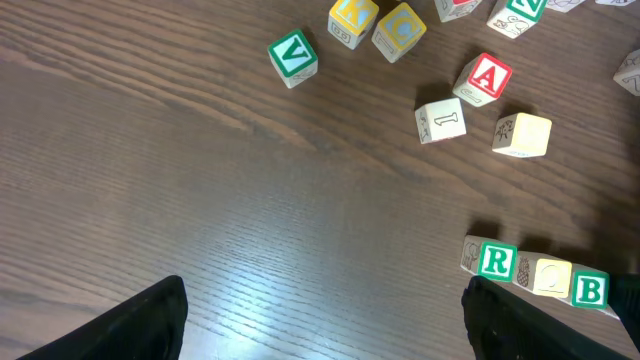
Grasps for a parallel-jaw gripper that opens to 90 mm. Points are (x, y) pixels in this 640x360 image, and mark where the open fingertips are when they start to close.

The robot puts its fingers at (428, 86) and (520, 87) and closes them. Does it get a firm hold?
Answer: Yes

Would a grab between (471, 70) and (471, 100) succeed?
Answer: No

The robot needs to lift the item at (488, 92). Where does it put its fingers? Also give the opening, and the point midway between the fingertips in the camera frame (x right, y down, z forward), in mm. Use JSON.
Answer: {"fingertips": [[448, 69], [500, 98]], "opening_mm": 53, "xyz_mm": [134, -84, 284]}

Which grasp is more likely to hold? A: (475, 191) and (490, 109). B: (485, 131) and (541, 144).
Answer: B

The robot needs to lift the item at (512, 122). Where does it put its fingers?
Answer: [[472, 159], [552, 115]]

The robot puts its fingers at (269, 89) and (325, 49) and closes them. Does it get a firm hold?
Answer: Yes

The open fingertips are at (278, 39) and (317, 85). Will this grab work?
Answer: Yes

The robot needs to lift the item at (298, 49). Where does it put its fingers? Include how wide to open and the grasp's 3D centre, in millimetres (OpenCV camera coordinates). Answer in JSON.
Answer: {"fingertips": [[267, 80], [320, 48]], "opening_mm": 53, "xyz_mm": [-24, -100, 279]}

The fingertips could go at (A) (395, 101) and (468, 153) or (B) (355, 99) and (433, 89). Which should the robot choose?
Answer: A

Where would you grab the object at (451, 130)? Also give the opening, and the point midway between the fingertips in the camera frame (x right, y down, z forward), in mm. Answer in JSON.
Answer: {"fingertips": [[396, 130], [472, 116]], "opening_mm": 69, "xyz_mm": [98, -50, 282]}

